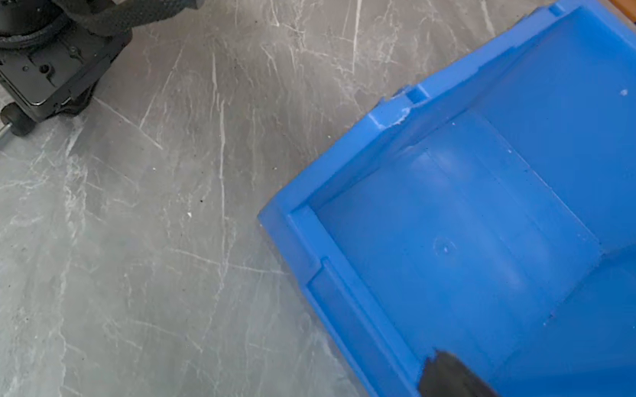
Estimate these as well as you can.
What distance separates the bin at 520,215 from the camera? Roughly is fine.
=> approx. 43 cm
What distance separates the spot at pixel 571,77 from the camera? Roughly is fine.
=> approx. 39 cm
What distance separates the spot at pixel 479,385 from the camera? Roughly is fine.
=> approx. 10 cm
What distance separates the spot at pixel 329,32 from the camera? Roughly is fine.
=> approx. 43 cm
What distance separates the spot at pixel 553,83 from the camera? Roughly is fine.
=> approx. 40 cm
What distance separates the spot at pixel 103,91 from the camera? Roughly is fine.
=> approx. 33 cm
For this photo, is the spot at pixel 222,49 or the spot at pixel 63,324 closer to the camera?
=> the spot at pixel 63,324
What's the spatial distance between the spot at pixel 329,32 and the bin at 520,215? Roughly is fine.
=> approx. 18 cm
